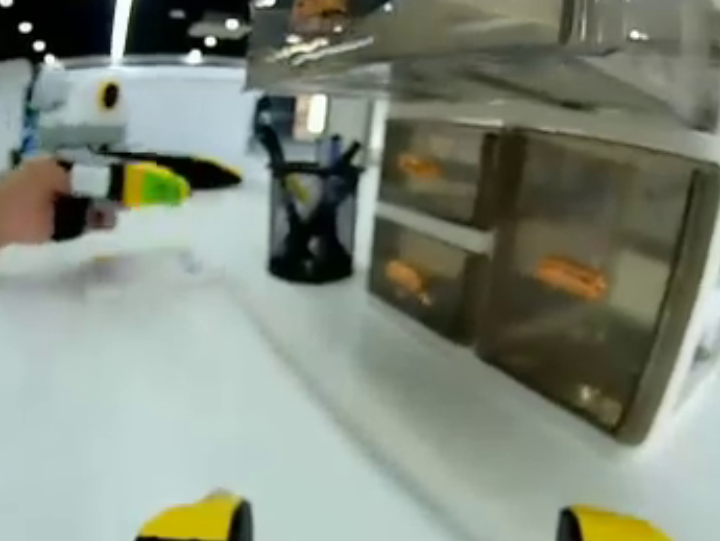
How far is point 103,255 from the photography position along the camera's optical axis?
16.35 inches

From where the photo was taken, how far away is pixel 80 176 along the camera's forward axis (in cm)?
27.6

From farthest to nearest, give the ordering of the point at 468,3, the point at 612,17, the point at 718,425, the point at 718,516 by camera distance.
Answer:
1. the point at 718,425
2. the point at 718,516
3. the point at 468,3
4. the point at 612,17

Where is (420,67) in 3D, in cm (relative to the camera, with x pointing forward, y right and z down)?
(12.6, 1.7, -6.3)

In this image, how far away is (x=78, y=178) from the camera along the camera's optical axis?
0.906ft

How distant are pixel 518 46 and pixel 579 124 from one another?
108mm

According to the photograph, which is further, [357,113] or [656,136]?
[357,113]

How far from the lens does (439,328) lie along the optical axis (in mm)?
270

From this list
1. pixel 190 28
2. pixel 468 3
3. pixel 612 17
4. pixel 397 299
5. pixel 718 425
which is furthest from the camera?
pixel 190 28

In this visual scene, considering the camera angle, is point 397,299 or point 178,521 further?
point 397,299

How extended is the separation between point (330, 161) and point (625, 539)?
0.365m

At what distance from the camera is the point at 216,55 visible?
536.4 cm

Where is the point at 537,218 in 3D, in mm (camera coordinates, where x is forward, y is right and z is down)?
(202, 85, -26)

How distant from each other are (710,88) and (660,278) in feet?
0.270

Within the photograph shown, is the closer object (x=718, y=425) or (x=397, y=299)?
(x=718, y=425)

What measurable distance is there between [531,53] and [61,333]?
30.6 centimetres

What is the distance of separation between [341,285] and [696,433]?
289 millimetres

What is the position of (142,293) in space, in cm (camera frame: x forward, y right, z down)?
(32.4, -17.4, 1.6)

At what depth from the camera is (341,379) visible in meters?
0.233

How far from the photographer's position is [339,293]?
0.357 m

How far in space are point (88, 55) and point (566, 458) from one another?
21.030 feet

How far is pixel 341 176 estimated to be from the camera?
1.228 feet

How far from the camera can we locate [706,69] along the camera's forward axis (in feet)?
0.391
